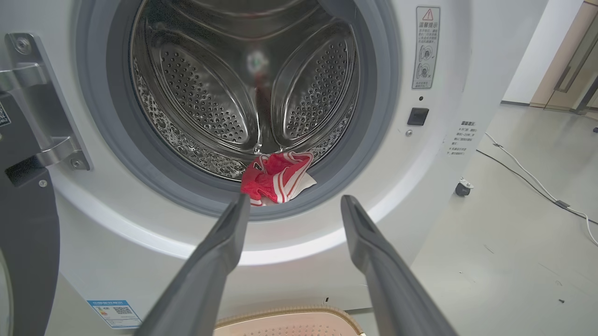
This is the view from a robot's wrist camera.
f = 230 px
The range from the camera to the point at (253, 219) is 328 mm.
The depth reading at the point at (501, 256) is 722 mm.
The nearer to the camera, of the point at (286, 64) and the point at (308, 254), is the point at (308, 254).
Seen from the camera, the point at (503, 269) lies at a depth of 679 mm.
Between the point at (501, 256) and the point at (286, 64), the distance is 895 mm.
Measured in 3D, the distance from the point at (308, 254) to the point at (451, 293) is 498 mm.
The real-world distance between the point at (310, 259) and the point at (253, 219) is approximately 118 mm.
